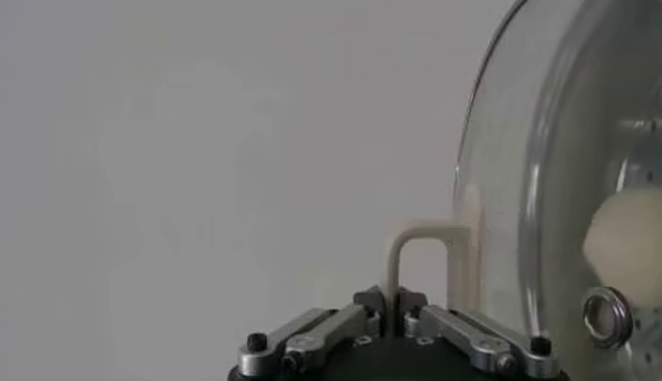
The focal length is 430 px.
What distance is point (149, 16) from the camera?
54.7cm

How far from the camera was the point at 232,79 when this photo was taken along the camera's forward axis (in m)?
0.540

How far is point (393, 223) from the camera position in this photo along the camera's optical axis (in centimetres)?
52.7

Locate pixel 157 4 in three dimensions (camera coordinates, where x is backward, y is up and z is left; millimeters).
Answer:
(-546, 229, 212)

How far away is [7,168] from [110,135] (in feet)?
0.441

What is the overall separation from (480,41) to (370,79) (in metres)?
0.144

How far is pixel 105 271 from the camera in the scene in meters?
0.551

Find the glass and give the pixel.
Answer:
(518, 147)

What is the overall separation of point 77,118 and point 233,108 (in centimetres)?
19.4

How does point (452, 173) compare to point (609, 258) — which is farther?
point (452, 173)

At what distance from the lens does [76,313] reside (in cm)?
55.3

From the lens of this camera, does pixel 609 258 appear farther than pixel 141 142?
No

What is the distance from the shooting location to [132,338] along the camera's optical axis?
21.60 inches

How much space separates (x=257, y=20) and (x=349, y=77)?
134 millimetres

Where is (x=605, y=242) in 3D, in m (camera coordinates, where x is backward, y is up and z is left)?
(-0.253, -0.032, -0.170)

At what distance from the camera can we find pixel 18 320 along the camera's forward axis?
0.557 metres

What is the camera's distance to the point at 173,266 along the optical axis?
547mm
